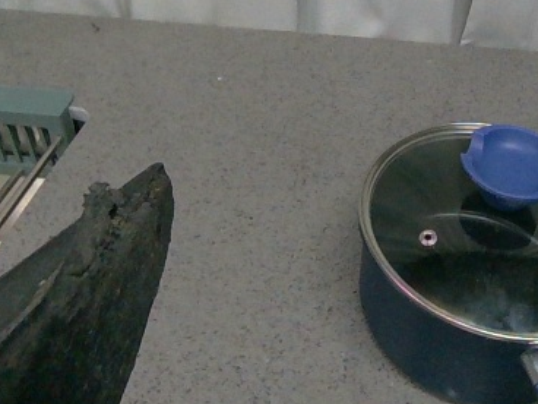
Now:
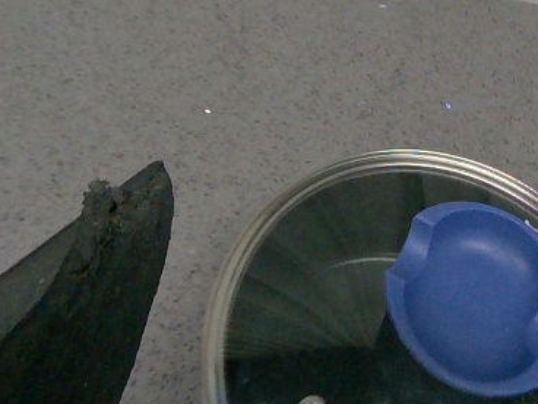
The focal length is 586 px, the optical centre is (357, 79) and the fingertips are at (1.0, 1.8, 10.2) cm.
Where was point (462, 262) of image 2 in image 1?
[502, 155]
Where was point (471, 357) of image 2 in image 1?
[513, 190]
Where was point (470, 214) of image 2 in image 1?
[503, 130]
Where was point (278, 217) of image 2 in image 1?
[391, 161]
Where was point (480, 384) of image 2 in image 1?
[520, 195]
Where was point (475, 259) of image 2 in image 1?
[509, 153]
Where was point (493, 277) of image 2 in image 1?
[520, 161]
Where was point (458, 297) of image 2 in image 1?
[502, 169]
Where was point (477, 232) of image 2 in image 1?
[508, 138]
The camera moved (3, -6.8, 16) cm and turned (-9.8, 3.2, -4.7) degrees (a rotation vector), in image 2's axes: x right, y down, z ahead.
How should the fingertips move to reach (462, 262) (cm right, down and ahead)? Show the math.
Same point in image 1: (502, 155)
Lens distortion: small
Corrected for the turn = (502, 155) rotated by (9.8, -3.2, 4.7) degrees = (464, 64)
Shift in y = 64 − 262 = -198 px
Pixels from centre = 64 − 79 = -15 px
Depth = (focal length × move down − pixels from centre × move ahead) / shift = (586 × (-6.8) − (-15) × 16) / (-198) = (-3984.8 − (-240)) / (-198) = -3744.8 / (-198) = 18.9 cm
Right of the camera = (x − centre x) × depth / focal length = (462 − 357) × 18.9 / 586 = 3.4 cm
Down from the camera = (y − centre y) × depth / focal length = (262 − 79) × 18.9 / 586 = 5.9 cm
Offset = (right, down, depth) − fingertips = (3.4, 5.9, 18.9) − (1.0, 1.8, 10.2) = (2.4, 4.1, 8.7) cm
Between the fingers? no
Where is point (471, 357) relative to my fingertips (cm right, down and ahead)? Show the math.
Same point in image 1: (513, 190)
Lens distortion: small
Corrected for the turn = (513, 190) rotated by (9.8, -3.2, 4.7) degrees = (471, 98)
Shift in y = 98 − 357 = -259 px
Pixels from centre = 98 − 79 = 19 px
Depth = (focal length × move down − pixels from centre × move ahead) / shift = (586 × (-6.8) − 19 × 16) / (-259) = (-3984.8 − 304) / (-259) = -4288.8 / (-259) = 16.6 cm
Right of the camera = (x − centre x) × depth / focal length = (471 − 357) × 16.6 / 586 = 3.2 cm
Down from the camera = (y − centre y) × depth / focal length = (357 − 79) × 16.6 / 586 = 7.9 cm
Offset = (right, down, depth) − fingertips = (3.2, 7.9, 16.6) − (1.0, 1.8, 10.2) = (2.2, 6.1, 6.4) cm
Between the fingers? no
